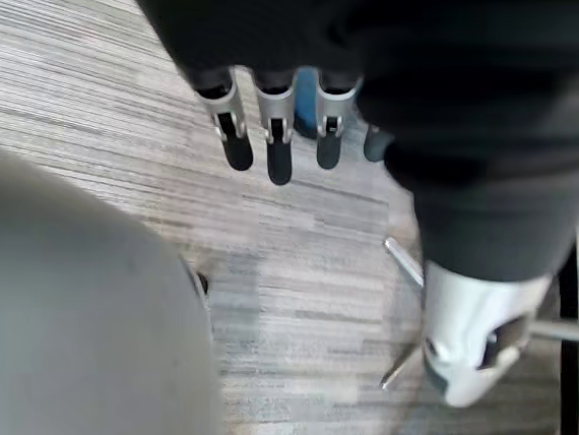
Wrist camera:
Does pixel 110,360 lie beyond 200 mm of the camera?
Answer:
no
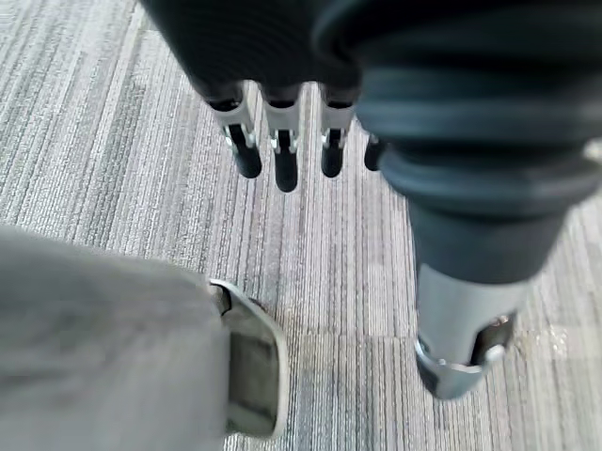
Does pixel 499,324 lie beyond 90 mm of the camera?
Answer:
no
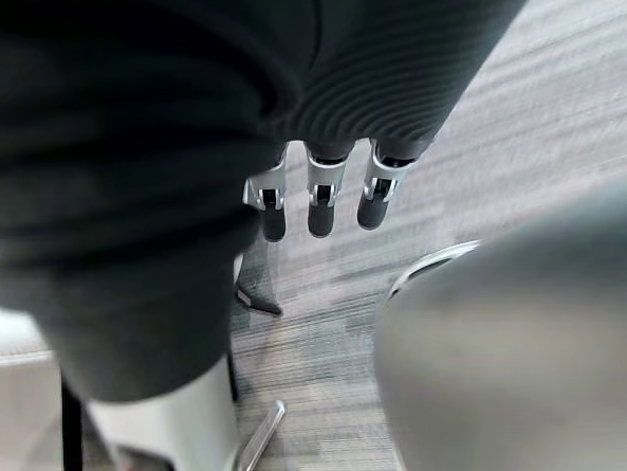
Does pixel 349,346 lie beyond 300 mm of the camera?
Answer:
yes
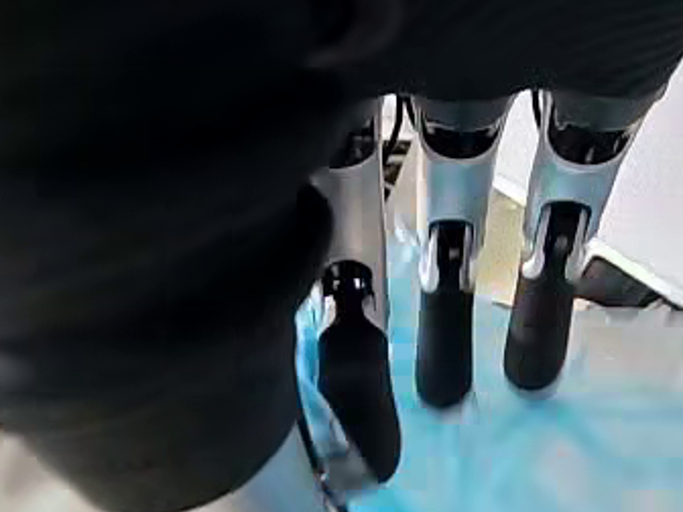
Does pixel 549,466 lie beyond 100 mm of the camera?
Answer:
yes
